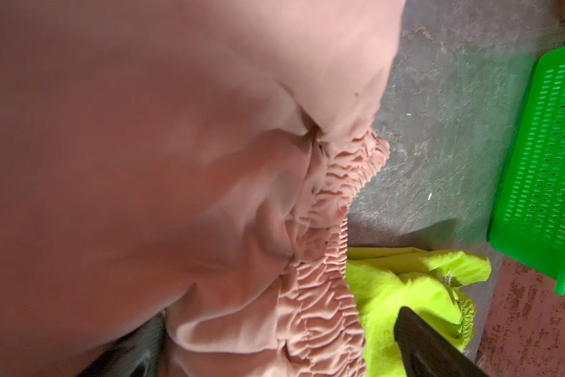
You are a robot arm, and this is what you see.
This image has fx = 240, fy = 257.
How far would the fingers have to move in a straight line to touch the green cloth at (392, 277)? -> Around 0.108 meters
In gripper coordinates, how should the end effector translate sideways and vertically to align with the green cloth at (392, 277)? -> 0.081 meters to the right, 0.039 meters down
